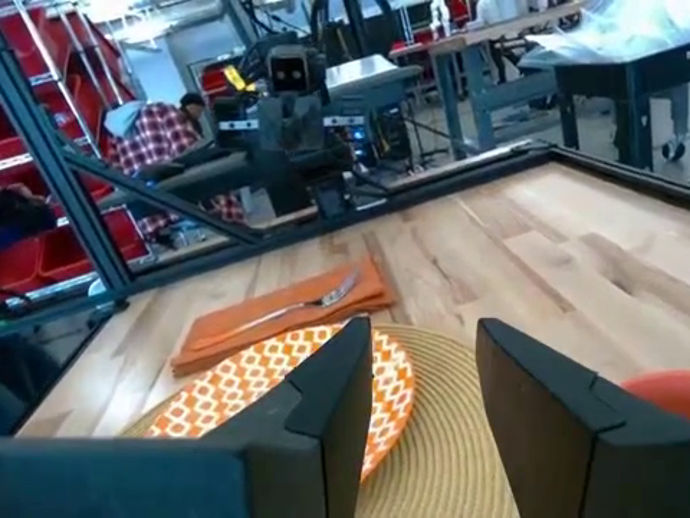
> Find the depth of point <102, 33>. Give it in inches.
roughly 128.4 in
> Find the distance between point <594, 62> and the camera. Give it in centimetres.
roughly 135.2 cm
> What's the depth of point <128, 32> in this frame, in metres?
roughly 3.545 m
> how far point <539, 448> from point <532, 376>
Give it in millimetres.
roughly 11 mm
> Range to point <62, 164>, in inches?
roughly 27.3 in
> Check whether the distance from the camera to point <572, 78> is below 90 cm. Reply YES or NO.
NO
